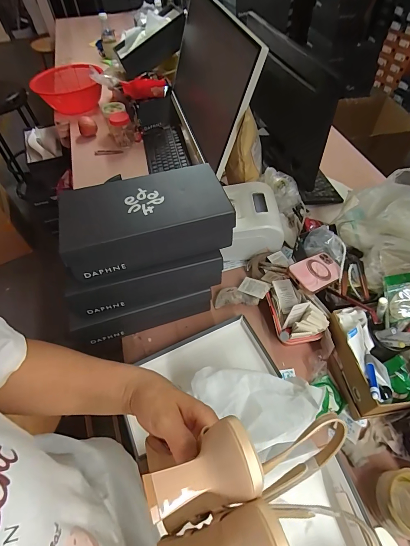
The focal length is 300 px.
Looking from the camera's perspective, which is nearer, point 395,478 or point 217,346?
point 395,478

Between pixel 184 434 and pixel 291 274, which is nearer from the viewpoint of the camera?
pixel 184 434

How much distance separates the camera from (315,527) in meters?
0.459

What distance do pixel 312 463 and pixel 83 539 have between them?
0.196 meters

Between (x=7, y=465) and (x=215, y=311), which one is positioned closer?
(x=7, y=465)

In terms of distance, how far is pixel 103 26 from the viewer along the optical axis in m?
1.608

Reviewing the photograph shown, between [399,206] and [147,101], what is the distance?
0.882 m

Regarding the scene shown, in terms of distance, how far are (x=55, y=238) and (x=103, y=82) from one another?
104.0 centimetres

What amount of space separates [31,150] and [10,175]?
0.742m

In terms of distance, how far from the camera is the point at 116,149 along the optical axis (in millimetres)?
1095

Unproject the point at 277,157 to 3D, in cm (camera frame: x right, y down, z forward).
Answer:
(23.8, -37.8, 97.5)

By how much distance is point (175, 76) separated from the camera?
118.8 centimetres

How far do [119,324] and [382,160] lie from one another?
69.55 inches

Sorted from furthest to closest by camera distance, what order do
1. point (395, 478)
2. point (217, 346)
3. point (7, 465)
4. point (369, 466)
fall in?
point (217, 346) > point (369, 466) > point (395, 478) > point (7, 465)

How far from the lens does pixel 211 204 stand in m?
0.527

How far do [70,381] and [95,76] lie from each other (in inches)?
46.59

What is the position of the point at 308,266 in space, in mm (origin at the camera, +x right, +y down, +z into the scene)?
(216, -14, 617)

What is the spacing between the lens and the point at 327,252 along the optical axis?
0.686m

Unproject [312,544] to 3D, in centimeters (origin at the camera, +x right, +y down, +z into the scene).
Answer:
(16.4, 41.5, 45.7)

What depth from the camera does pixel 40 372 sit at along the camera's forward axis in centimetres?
33.9

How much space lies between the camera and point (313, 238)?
707 millimetres

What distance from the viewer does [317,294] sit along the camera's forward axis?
614mm

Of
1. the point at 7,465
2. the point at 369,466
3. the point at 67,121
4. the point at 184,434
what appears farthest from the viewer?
the point at 67,121
